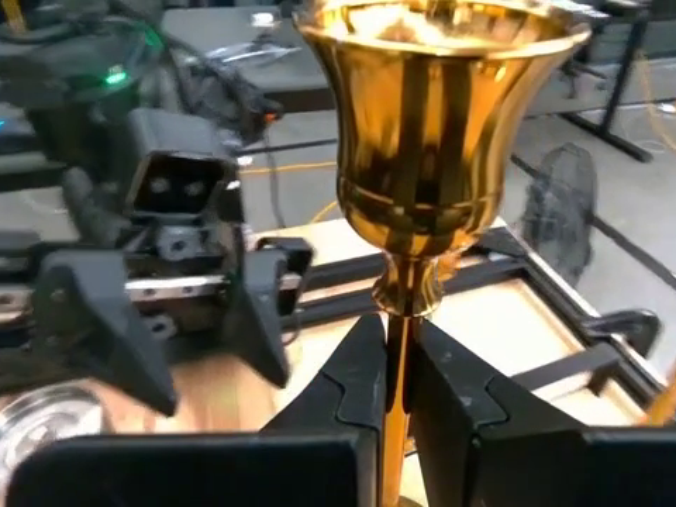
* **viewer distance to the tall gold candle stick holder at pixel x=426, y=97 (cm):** 6.6
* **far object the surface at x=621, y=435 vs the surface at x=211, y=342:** surface at x=211, y=342
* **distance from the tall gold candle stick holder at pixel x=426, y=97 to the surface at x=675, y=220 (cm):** 264.5
